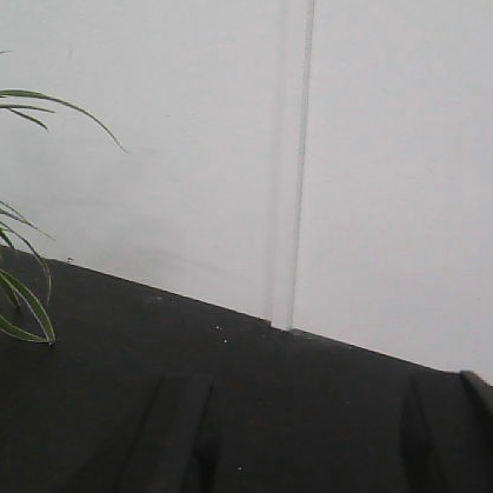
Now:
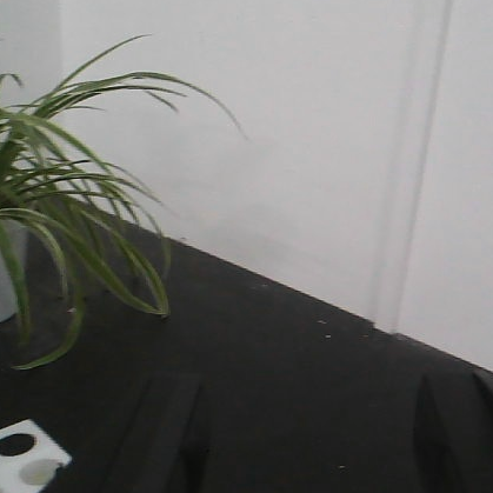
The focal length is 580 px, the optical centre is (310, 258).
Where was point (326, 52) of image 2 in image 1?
[195, 61]
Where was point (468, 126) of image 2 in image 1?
[338, 126]
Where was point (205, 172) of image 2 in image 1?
[84, 189]
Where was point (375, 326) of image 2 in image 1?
[272, 325]
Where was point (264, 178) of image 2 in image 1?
[146, 190]
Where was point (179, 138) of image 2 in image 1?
[52, 156]
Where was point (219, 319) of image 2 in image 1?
[112, 338]
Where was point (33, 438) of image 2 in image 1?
out of view
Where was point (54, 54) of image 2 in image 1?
out of view
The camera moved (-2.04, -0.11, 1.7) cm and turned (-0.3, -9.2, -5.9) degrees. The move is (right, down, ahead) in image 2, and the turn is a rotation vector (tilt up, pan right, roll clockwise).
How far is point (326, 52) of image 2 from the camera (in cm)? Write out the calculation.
In image 1: (195, 61)
Lens distortion: small
With the camera's turn undone = (195, 61) rotated by (0.3, 9.2, 5.9) degrees = (310, 55)
Shift in x = 310 − 326 = -16 px
Pixels from centre = 310 − 310 = 0 px
Depth = (focal length × move right − pixels from centre × move ahead) / shift = (580 × (-2.04) − 0 × 1.7) / (-16) = (-1183.2 − 0) / (-16) = -1183.2 / (-16) = 74.0 cm
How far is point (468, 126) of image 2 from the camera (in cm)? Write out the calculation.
In image 1: (338, 126)
Lens distortion: small
With the camera's turn undone = (338, 126) rotated by (0.3, 9.2, 5.9) degrees = (447, 128)
Shift in x = 447 − 468 = -21 px
Pixels from centre = 447 − 310 = 137 px
Depth = (focal length × move right − pixels from centre × move ahead) / shift = (580 × (-2.04) − 137 × 1.7) / (-21) = (-1183.2 − 232.9) / (-21) = -1416.1 / (-21) = 67.4 cm
